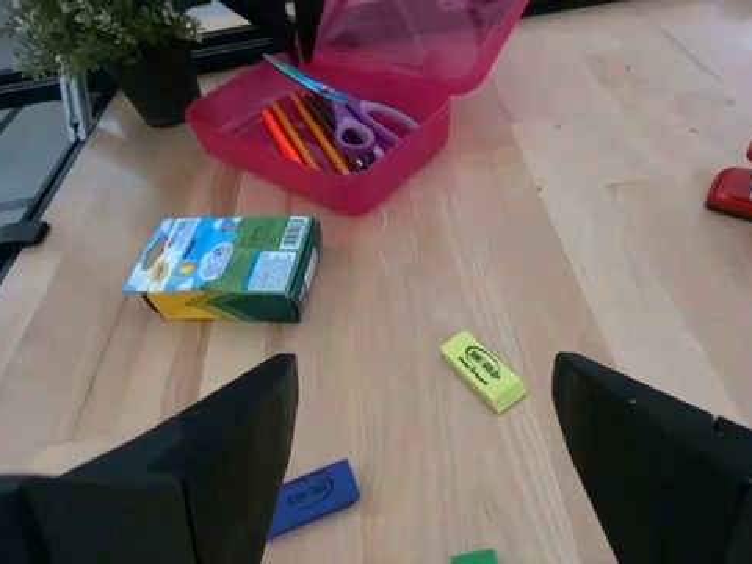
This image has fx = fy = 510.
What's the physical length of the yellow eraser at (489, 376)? about 4.8 cm
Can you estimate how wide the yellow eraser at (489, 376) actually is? about 2.1 cm
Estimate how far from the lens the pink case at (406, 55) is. about 45.4 cm
